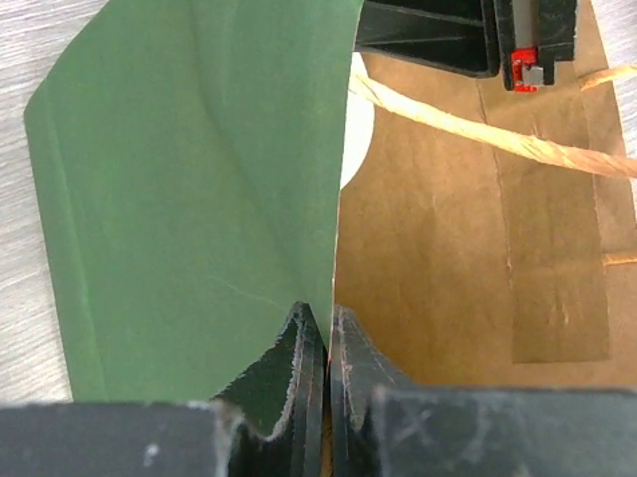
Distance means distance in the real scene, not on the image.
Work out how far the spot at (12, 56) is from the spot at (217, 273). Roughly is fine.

0.23 m

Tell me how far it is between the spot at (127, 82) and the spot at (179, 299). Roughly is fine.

0.09 m

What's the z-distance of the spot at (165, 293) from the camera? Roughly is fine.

0.22 m

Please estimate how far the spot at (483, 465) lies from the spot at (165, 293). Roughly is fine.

0.21 m

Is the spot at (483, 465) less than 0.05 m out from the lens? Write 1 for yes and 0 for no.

1

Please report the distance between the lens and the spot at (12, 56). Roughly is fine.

0.32 m

